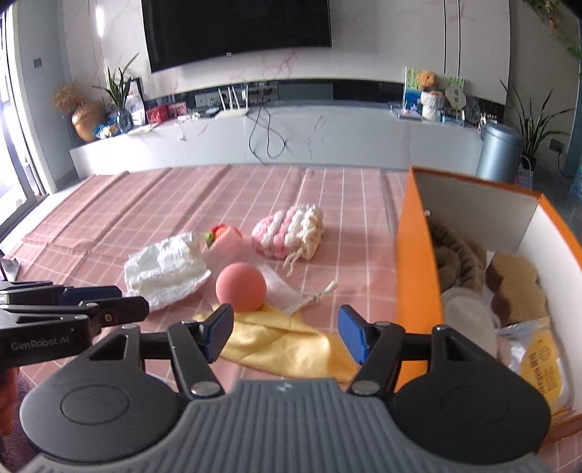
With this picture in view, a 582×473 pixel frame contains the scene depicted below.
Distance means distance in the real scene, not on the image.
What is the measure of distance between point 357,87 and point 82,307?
5.642ft

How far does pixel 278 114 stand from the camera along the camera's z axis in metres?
1.393

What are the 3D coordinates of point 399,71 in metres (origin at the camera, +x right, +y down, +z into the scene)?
(0.666, -1.031, 1.275)

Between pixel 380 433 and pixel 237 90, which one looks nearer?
pixel 380 433

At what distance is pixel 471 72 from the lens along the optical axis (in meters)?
1.126

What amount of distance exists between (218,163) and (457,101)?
5.027 feet

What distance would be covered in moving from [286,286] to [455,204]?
240 mm

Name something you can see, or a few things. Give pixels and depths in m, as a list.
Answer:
- white crumpled cloth (166,269): 0.307 m
- pink checked cloth (146,204): 0.512 m

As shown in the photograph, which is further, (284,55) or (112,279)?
(284,55)

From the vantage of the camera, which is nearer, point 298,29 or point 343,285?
point 343,285

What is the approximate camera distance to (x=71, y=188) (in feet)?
5.760

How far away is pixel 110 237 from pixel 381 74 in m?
1.603

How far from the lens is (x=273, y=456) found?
4.0 cm

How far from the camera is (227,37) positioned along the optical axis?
1.235 metres

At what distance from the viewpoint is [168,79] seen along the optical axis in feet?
5.071

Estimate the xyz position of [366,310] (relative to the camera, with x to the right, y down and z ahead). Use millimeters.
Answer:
(86, 70, 282)

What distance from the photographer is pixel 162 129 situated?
5.046ft

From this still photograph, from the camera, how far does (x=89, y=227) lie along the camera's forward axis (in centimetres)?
47.1
